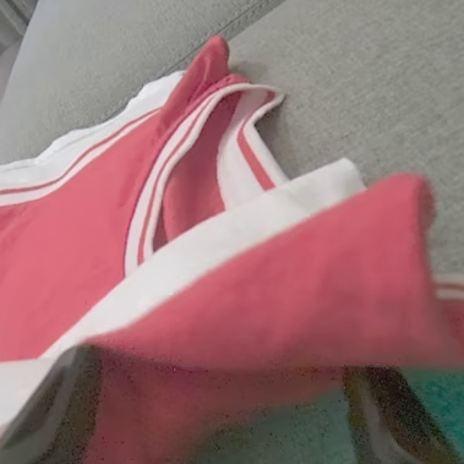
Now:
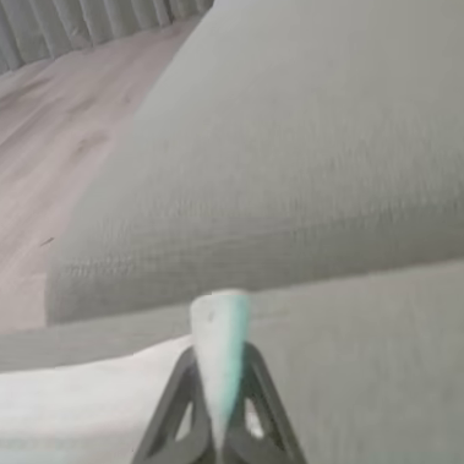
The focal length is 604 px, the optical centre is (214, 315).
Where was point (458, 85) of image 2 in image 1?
out of view
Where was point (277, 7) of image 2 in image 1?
out of view
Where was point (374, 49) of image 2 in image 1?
out of view
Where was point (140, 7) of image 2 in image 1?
out of view
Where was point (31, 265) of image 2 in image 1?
out of view
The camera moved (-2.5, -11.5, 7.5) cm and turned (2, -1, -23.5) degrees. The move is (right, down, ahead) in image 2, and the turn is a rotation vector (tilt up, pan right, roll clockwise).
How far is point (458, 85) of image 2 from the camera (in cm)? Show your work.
In image 1: out of view, so can't triangulate
Depth by eye ≈ 47.8 cm
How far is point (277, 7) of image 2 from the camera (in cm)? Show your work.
In image 1: out of view, so can't triangulate
Depth by eye ≈ 88.2 cm
